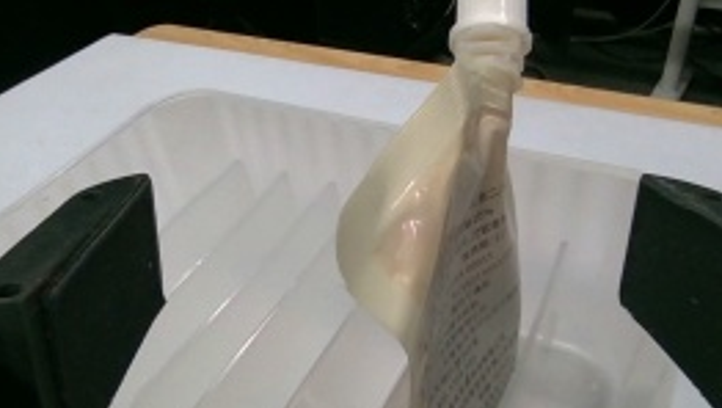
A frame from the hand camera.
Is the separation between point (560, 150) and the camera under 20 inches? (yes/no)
Yes.

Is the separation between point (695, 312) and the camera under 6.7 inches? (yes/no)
Yes.

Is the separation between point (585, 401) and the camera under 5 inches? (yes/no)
No.

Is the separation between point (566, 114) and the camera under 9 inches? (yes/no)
No.

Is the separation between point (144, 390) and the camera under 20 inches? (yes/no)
Yes.

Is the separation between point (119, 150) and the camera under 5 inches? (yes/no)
No.

